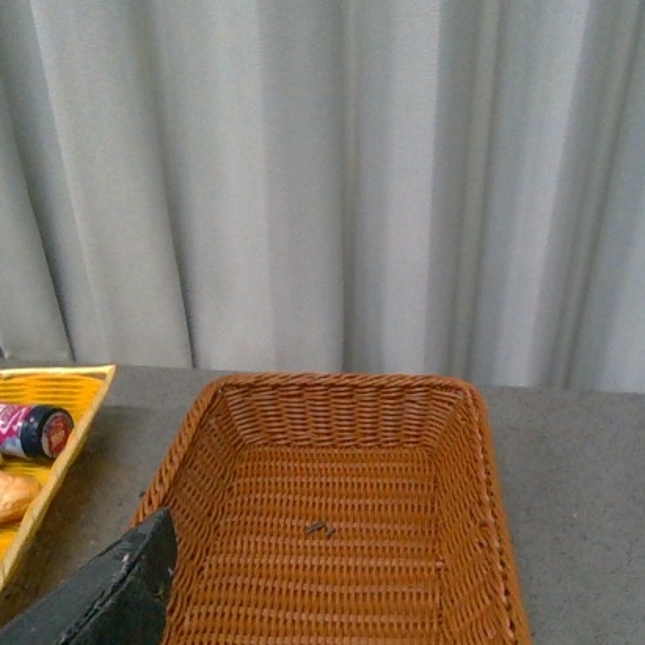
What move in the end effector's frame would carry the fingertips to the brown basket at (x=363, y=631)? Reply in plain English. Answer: The gripper should go 0.5 in left, 10.4 in down and 7.4 in forward.
